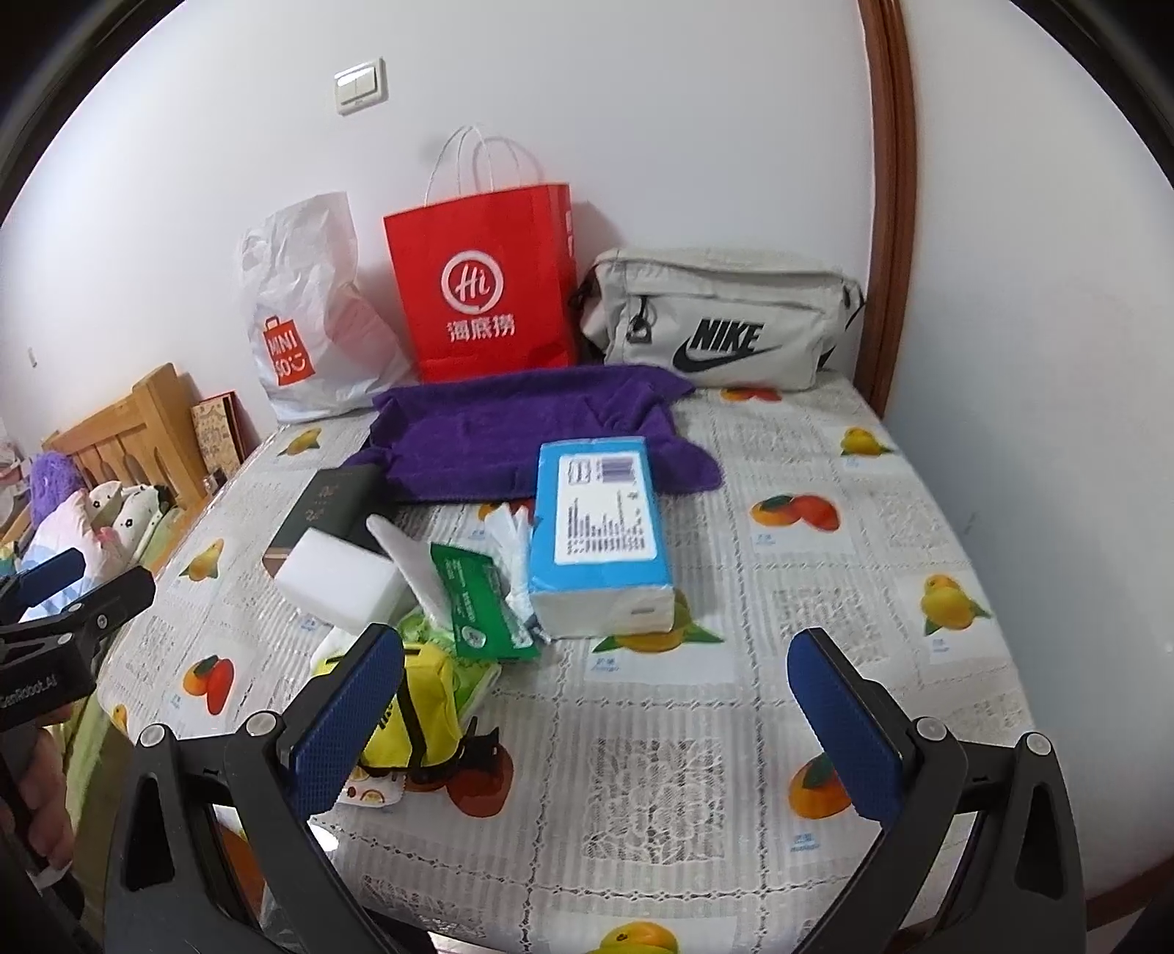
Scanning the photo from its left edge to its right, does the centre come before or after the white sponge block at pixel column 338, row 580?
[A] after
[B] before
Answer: [A] after
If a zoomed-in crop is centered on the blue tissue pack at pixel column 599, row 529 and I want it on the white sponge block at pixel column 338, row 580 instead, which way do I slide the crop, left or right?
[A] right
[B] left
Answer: [B] left
